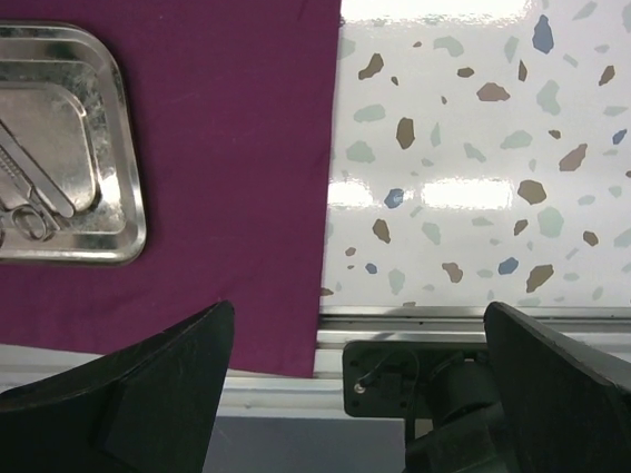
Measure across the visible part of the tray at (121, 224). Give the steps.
Actual size ≈ 16.5 cm
Opposite edges: (71, 27), (71, 262)
Size in pixels = 262 − 27 = 235 px
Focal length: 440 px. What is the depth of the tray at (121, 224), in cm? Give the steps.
Distance = focal length × actual size ÷ size in pixels = 440 × 16.5 ÷ 235 = 30.9 cm
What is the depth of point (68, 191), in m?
0.317
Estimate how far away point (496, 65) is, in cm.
27.8
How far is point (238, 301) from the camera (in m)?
0.346
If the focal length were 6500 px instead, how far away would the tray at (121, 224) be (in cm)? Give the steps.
Distance = focal length × actual size ÷ size in pixels = 6500 × 16.5 ÷ 235 = 456.4 cm
